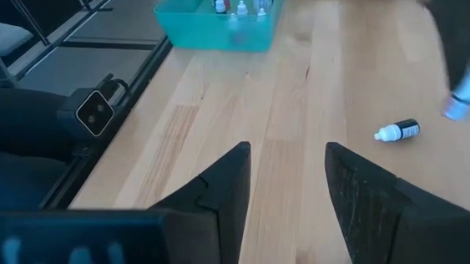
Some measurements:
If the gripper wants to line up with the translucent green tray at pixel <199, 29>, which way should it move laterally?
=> Left.
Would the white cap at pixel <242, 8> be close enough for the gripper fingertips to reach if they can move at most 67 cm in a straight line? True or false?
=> True.
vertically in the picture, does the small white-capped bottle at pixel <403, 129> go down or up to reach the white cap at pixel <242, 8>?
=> Up.
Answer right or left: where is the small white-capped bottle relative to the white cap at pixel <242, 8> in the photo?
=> Right.
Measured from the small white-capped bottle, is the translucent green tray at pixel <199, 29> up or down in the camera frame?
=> Up.
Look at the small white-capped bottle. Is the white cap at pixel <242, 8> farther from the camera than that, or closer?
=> Farther.
